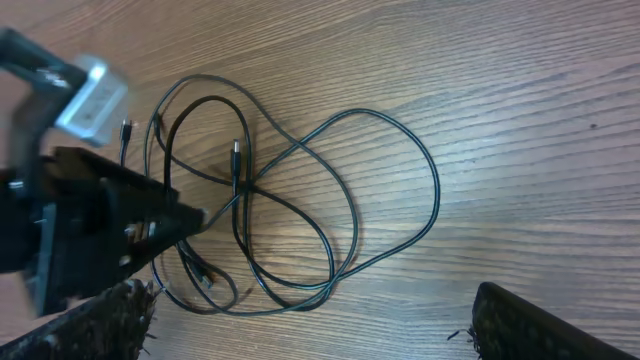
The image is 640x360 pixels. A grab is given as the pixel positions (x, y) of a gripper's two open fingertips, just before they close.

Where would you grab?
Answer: [[228, 164], [250, 163]]

